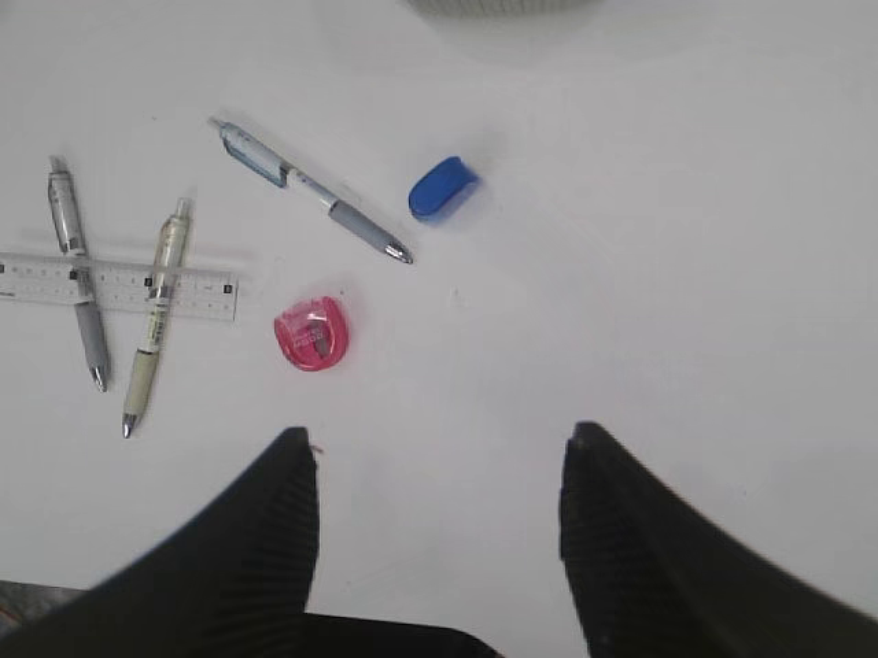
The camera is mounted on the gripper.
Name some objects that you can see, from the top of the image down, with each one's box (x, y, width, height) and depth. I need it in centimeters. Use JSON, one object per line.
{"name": "pen", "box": [209, 118, 204, 145], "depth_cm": 40.2}
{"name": "pen", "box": [48, 156, 62, 236], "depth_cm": 42.2}
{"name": "blue eraser", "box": [409, 156, 70, 65], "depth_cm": 35.1}
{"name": "pen", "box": [122, 197, 69, 242], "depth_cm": 40.8}
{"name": "clear plastic ruler", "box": [0, 252, 239, 69], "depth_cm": 42.9}
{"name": "red pencil sharpener", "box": [274, 296, 74, 75], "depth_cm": 38.2}

